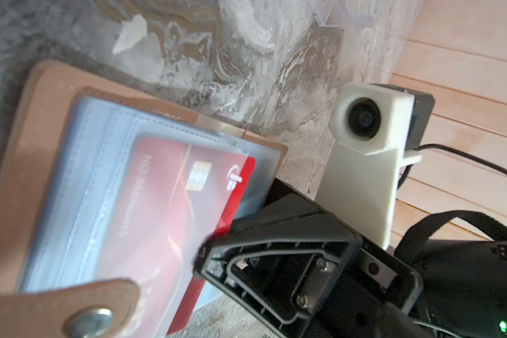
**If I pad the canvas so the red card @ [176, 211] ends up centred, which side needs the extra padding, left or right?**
Left.

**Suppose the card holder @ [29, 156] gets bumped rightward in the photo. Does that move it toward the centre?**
Yes.

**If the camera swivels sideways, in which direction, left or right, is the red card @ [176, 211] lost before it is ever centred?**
Right.

